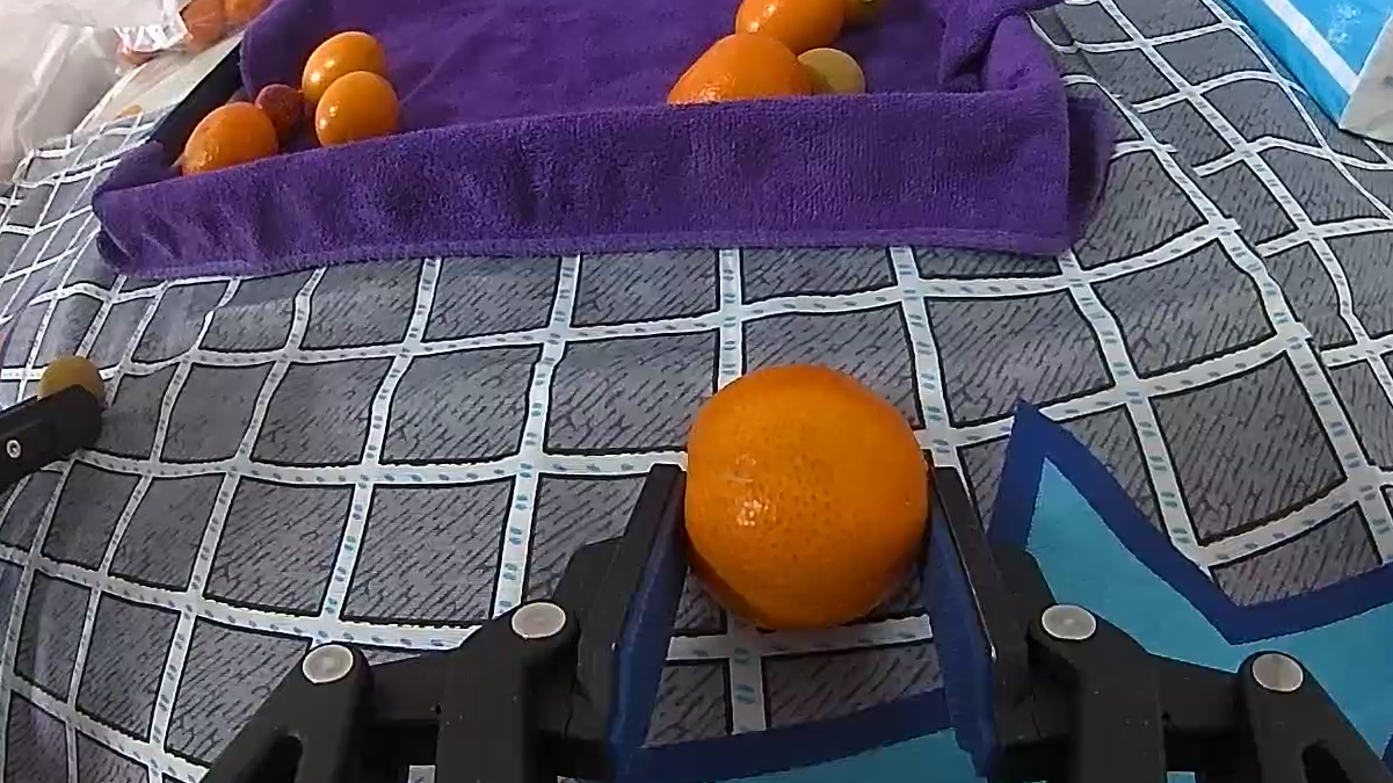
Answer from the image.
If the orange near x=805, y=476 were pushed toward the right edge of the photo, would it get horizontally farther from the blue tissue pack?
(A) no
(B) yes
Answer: (A)
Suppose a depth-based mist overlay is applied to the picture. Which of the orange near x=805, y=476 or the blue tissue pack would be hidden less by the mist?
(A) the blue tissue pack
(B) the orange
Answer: (B)
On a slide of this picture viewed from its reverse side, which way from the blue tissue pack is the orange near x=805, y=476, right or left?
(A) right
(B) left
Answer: (A)
